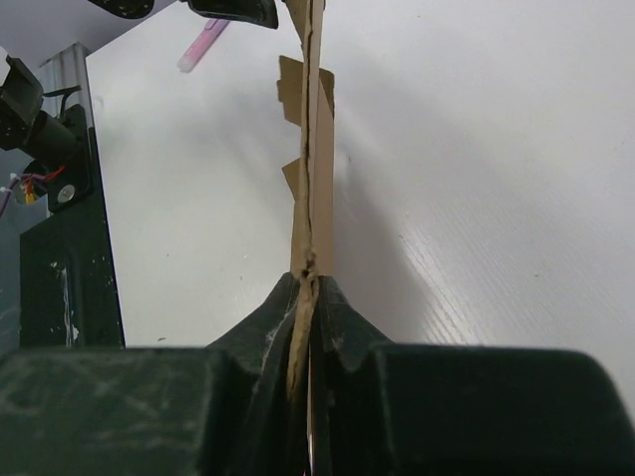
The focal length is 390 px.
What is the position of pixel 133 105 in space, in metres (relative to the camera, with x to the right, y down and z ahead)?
(-0.279, -0.201, 0.584)

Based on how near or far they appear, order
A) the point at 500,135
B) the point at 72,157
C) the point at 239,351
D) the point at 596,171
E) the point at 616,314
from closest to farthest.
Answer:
the point at 239,351 → the point at 616,314 → the point at 596,171 → the point at 500,135 → the point at 72,157

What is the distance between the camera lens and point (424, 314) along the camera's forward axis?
0.33 m

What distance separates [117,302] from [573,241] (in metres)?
0.45

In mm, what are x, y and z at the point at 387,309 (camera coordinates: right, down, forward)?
(60, 62, 340)

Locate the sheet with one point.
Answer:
[317, 178]

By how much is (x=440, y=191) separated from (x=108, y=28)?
71.6 cm

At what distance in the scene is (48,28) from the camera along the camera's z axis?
69.3 cm

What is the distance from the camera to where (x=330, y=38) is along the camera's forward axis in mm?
512

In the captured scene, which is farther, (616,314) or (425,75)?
(425,75)

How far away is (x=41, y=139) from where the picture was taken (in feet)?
1.69

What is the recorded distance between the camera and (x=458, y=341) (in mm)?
312

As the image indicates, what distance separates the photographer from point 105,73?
25.53 inches

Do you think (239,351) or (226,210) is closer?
(239,351)

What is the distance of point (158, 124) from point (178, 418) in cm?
58.5

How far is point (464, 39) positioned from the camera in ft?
1.45

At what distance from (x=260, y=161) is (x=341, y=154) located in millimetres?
98

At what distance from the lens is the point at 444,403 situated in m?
0.03
